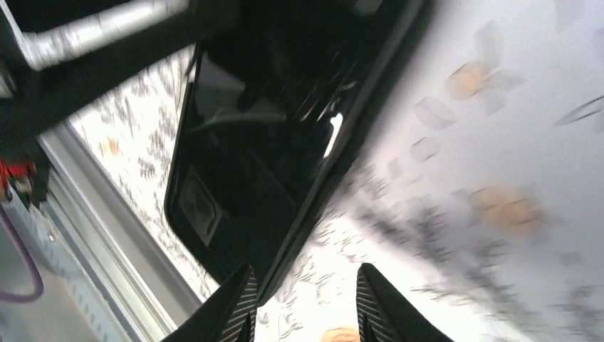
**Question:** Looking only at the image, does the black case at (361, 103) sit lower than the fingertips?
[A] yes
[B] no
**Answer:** B

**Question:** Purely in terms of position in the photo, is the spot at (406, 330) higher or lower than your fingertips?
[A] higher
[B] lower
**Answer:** B

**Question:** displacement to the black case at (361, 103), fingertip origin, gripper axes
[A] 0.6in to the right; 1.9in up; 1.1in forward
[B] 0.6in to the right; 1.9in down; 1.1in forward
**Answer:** A

